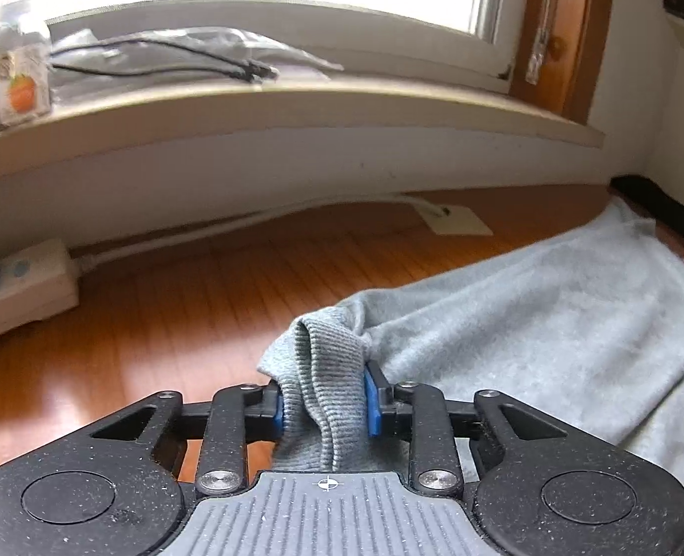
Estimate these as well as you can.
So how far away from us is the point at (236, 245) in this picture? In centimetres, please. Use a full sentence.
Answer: The depth of the point at (236, 245) is 27.1 centimetres.
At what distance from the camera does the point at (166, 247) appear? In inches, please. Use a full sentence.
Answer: The distance between the lens and the point at (166, 247) is 10.2 inches.
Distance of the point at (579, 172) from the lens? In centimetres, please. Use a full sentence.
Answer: From the viewpoint of this photo, the point at (579, 172) is 54.6 centimetres away.
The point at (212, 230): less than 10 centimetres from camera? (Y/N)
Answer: N
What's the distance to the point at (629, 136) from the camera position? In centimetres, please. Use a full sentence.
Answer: The estimated depth of the point at (629, 136) from the camera is 58.6 centimetres.
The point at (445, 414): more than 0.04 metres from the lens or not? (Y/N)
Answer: Y
